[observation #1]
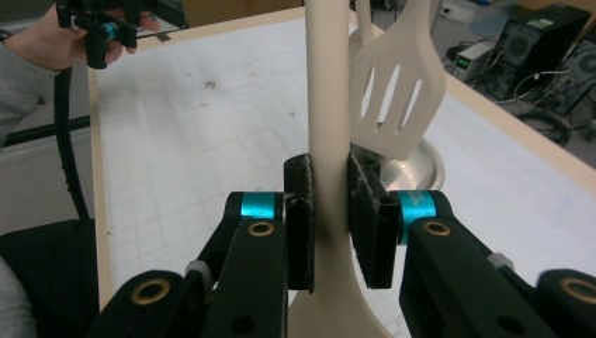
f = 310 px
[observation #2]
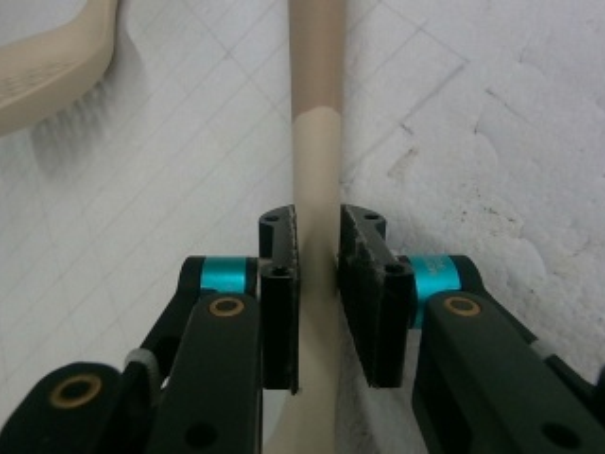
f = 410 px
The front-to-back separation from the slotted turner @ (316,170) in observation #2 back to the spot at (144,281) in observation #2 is 0.051 meters.
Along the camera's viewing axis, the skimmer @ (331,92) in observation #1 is 0.095 meters out.
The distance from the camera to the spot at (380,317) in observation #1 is 0.261 meters.
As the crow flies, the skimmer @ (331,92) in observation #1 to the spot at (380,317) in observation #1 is 0.233 meters.
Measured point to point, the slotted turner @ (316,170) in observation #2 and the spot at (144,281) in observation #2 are 0.087 meters apart.
